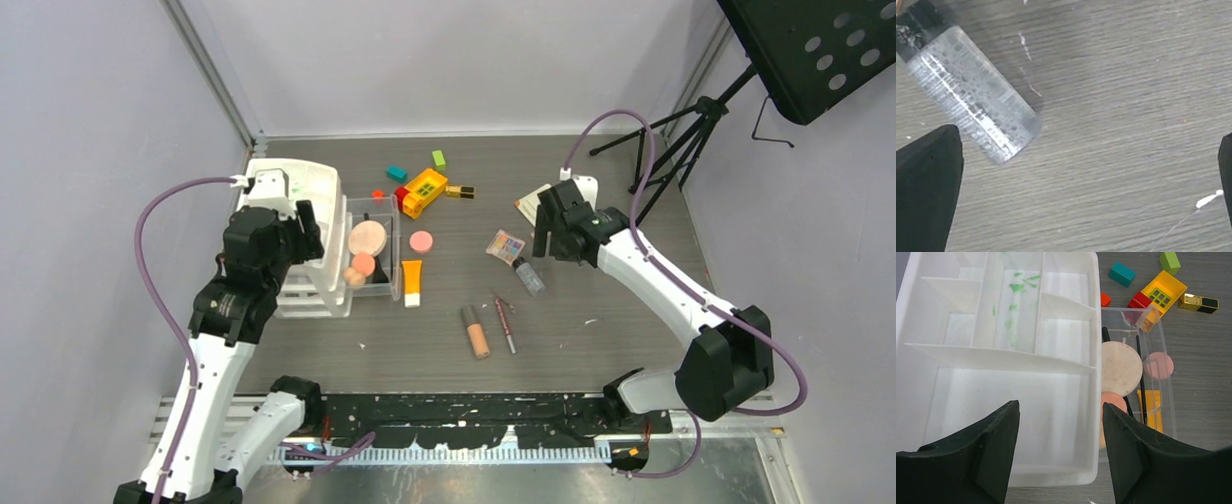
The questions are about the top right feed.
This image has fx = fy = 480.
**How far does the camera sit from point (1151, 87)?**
27.7 cm

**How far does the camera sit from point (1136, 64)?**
27.2 cm

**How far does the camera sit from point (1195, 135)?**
28.7 cm

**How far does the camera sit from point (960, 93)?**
24.1 cm

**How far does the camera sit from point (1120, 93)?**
27.7 cm

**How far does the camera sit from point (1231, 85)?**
27.7 cm

